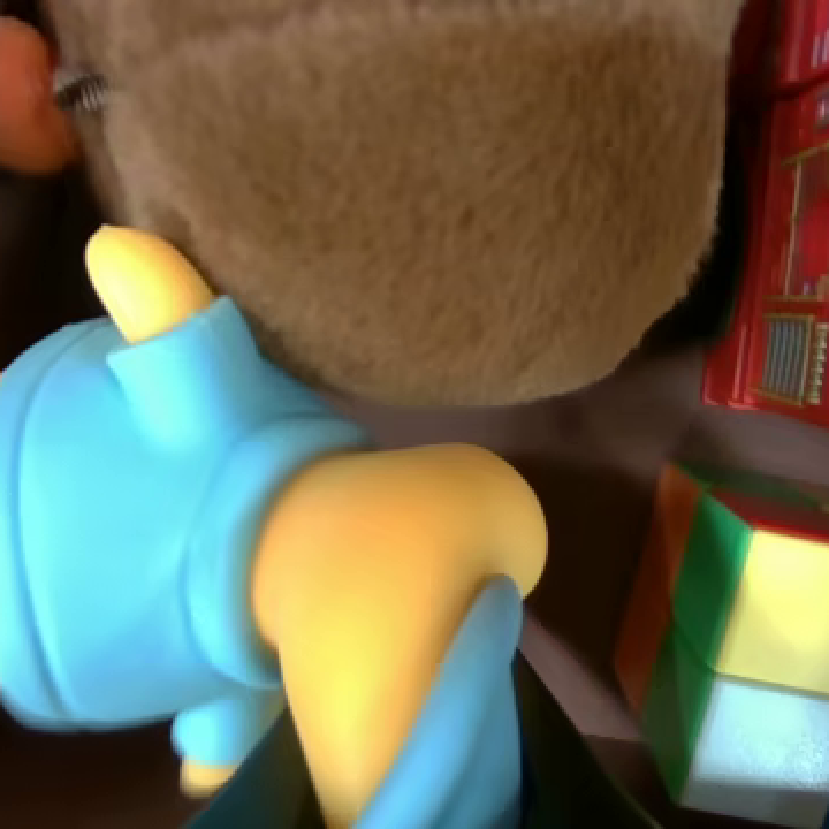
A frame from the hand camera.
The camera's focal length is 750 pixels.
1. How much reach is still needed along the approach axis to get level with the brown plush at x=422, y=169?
1.4 cm
